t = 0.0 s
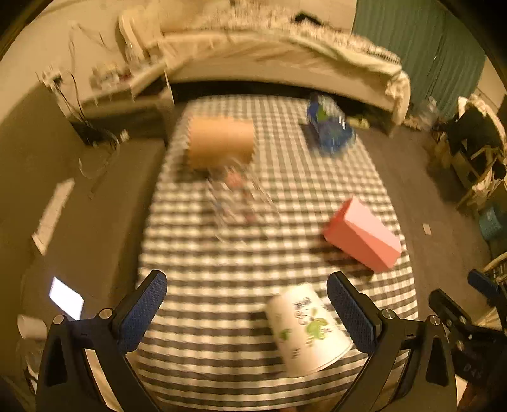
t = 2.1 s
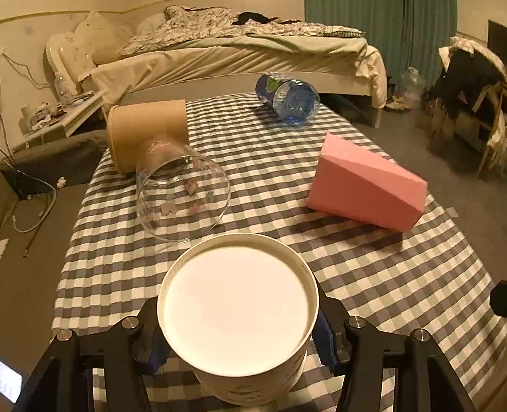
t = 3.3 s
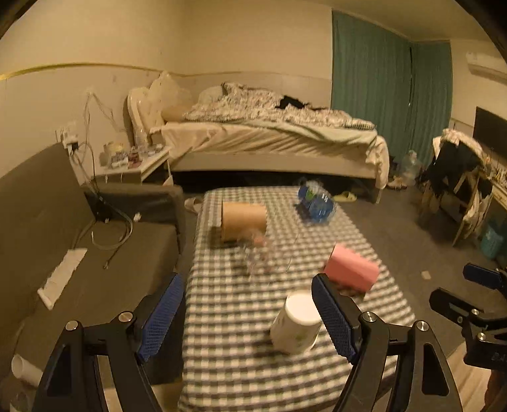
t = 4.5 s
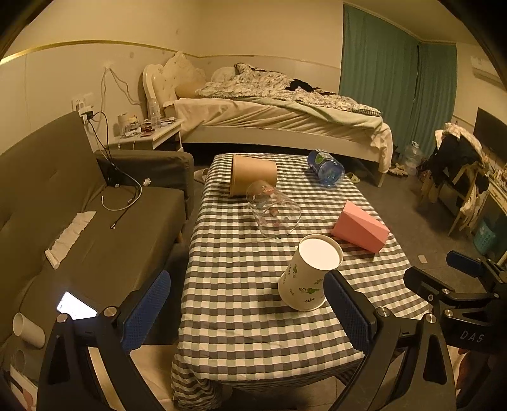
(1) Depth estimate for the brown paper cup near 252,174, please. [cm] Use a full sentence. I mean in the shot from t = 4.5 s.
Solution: The brown paper cup near 252,174 is at a depth of 36.3 cm.
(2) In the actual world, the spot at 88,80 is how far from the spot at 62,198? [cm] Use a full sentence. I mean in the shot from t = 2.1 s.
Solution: As the crow flies, the spot at 88,80 to the spot at 62,198 is 96.2 cm.
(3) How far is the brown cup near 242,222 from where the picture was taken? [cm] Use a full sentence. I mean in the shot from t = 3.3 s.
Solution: From the look of it, the brown cup near 242,222 is 39.3 cm from the camera.
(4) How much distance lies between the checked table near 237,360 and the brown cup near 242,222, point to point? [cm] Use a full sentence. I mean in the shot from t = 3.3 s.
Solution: The vector from the checked table near 237,360 to the brown cup near 242,222 has a length of 24.8 cm.
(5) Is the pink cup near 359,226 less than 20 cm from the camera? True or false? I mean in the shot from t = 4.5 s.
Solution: False
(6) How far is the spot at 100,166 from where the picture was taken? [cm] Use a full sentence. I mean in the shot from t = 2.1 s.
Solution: Seen from the camera, the spot at 100,166 lies at a depth of 28.2 cm.
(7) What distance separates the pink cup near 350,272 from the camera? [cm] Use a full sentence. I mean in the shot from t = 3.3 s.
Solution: From the look of it, the pink cup near 350,272 is 30.6 cm from the camera.
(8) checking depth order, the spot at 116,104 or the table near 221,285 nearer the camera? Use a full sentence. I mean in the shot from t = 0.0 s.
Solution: The nearer to the camera, of the spot at 116,104 and the table near 221,285, is the table near 221,285.
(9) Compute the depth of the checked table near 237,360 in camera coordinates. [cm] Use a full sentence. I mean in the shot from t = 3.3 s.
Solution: The checked table near 237,360 sits 21.6 cm from the camera.
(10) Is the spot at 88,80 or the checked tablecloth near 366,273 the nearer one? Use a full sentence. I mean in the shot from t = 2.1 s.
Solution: Comparing the spot at 88,80 with the checked tablecloth near 366,273, the nearer to the camera is the checked tablecloth near 366,273.
